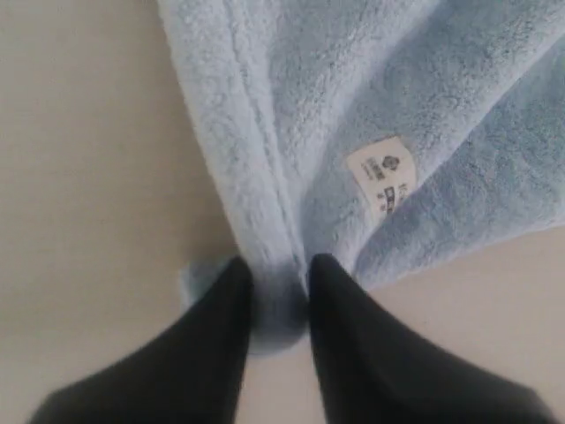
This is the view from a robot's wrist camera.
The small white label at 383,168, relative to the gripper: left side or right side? Right, judging by the image.
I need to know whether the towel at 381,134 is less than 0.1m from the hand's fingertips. Yes
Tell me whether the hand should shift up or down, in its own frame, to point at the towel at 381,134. The gripper should go up.
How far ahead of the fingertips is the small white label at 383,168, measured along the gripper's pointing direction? Approximately 5.1cm.
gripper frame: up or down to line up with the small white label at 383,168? The gripper should go up.
